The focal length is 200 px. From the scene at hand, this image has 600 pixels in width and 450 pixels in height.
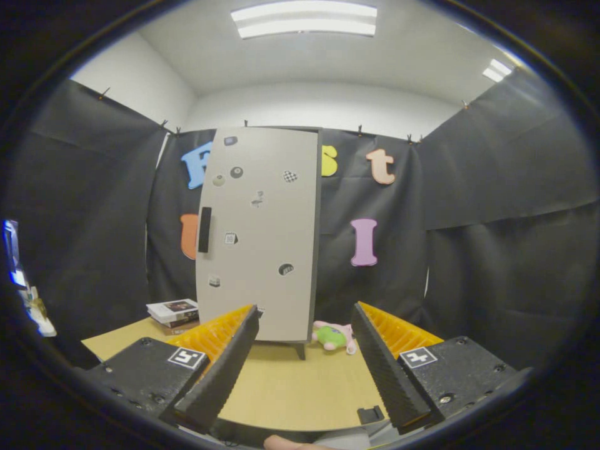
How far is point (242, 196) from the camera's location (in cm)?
54.1

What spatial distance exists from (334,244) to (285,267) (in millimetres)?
653

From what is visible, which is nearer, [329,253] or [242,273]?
[242,273]

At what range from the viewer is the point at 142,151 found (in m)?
0.94

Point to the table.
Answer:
(296,387)

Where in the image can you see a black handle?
(204, 229)

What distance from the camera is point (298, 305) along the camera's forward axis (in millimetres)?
516

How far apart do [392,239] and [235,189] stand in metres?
0.96

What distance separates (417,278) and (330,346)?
2.514 feet

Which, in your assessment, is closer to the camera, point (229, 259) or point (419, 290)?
point (229, 259)

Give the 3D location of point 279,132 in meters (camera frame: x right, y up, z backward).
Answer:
(-0.068, 0.351, -0.601)

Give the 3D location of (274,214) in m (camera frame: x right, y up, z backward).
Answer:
(-0.071, 0.034, -0.549)

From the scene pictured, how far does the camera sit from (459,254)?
0.83m

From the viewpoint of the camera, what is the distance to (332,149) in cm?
121.5

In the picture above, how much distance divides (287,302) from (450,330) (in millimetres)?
1017

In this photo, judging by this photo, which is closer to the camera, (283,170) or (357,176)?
(283,170)

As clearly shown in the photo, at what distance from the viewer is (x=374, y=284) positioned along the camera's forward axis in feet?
3.57

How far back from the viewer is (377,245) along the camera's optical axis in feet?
3.67

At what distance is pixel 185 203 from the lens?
1.11 meters
